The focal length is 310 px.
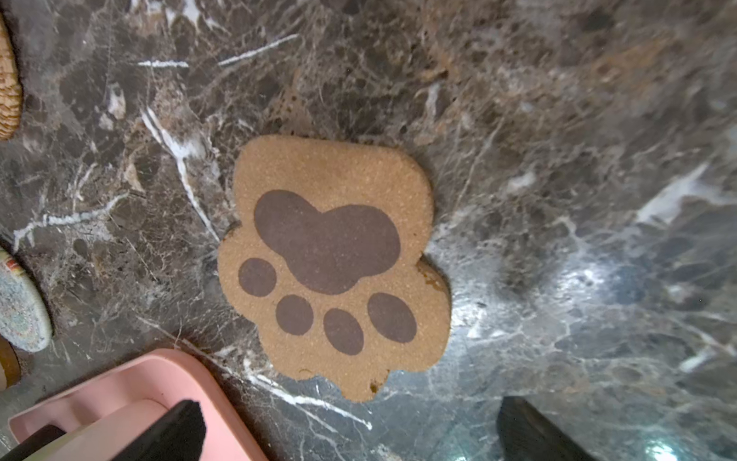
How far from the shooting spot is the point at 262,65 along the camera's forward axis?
0.12m

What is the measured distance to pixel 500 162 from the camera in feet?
0.36

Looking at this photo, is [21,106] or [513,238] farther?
[21,106]

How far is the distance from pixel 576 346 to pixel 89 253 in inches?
11.08

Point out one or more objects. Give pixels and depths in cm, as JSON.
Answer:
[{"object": "paw coaster", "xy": [331, 265], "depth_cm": 13.8}]

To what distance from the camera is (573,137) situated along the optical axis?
0.10m

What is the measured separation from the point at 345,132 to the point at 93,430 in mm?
256

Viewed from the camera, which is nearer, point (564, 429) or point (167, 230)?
point (564, 429)

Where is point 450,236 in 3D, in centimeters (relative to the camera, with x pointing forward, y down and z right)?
(12.4, 0.3, 3.2)

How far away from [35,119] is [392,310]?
9.20 inches

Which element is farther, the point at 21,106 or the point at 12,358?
the point at 12,358

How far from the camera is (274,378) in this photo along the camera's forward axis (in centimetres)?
18.2

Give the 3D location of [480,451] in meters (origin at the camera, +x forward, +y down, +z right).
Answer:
(0.152, 0.101, 0.055)

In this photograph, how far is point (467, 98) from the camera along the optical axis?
108 millimetres

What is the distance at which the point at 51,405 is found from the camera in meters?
0.30

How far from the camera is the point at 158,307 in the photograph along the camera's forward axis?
7.63 inches

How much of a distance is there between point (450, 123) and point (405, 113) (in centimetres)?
1.6

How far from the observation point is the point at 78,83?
0.514 ft
